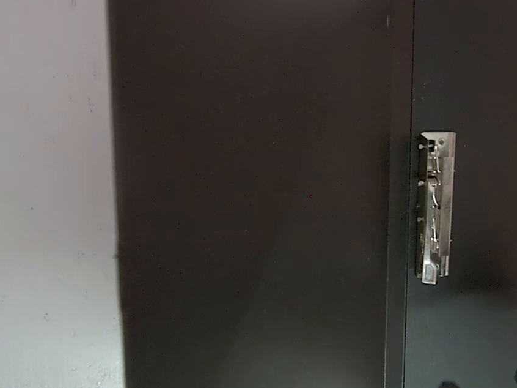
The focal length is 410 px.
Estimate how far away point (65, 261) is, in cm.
23.9
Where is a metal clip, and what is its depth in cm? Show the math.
Location: (437, 144)
Edge pixels: (429, 284), (437, 132)
Apparent span = sqrt((437 - 429)^2 + (284 - 132)^2) = 152 px
Real span: about 10.5 cm
Distance = focal length * real span / apparent span = 410 * 10.5 / 152 = 28.3 cm
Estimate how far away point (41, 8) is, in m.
0.222
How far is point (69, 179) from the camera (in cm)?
23.4
